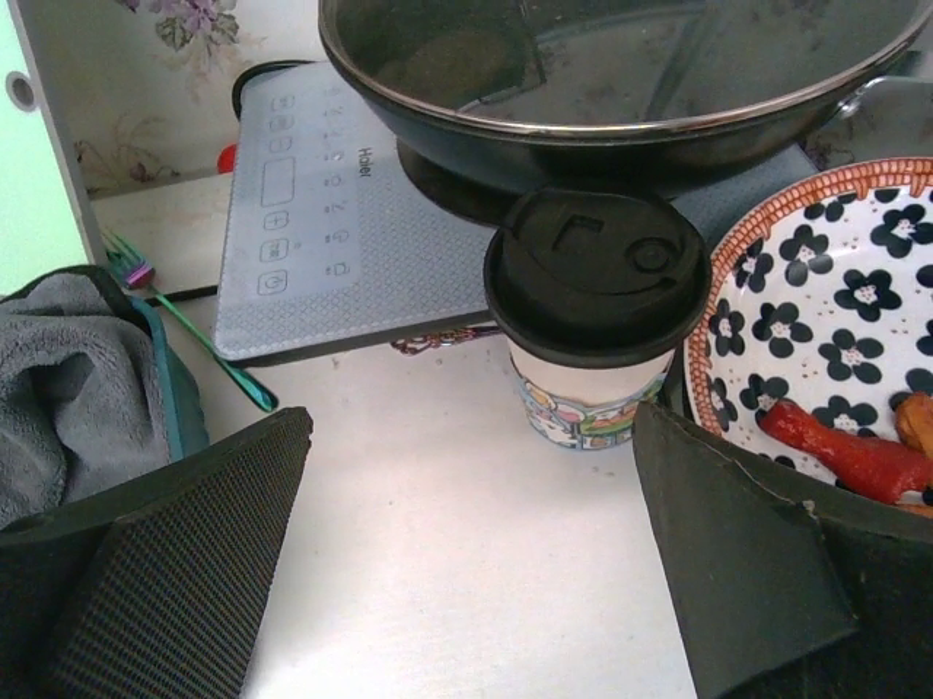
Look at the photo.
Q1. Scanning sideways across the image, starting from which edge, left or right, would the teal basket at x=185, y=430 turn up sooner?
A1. left

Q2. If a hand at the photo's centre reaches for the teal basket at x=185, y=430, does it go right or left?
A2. left

